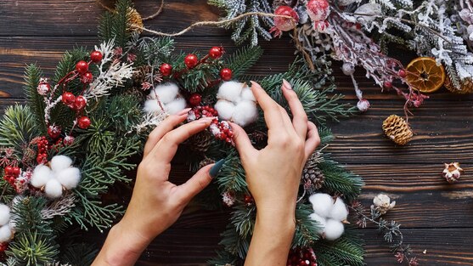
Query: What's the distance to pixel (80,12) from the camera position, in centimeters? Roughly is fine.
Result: about 122 centimeters
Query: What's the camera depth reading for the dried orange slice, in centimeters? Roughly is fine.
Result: about 122 centimeters
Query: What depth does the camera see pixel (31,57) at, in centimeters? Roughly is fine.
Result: about 121 centimeters
